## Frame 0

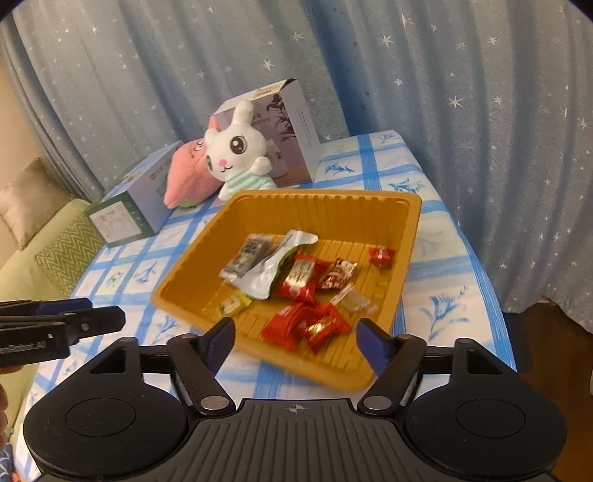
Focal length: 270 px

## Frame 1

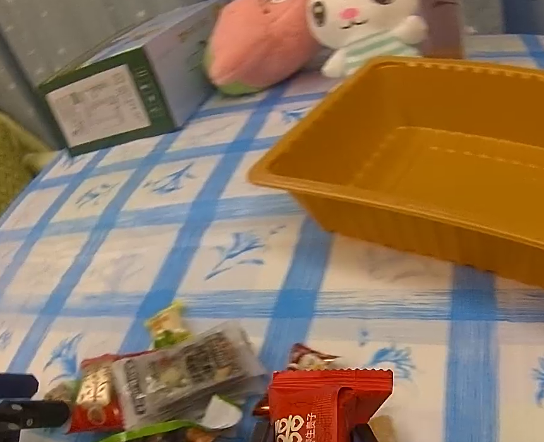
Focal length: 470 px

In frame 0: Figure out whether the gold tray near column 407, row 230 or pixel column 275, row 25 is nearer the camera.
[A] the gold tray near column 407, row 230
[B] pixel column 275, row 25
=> A
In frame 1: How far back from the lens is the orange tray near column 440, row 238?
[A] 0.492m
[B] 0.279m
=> B
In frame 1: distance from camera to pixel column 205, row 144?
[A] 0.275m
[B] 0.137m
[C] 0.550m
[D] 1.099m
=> C
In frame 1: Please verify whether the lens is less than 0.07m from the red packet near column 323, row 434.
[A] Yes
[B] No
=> B
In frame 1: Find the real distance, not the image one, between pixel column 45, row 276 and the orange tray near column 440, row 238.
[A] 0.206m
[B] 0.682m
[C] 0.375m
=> C
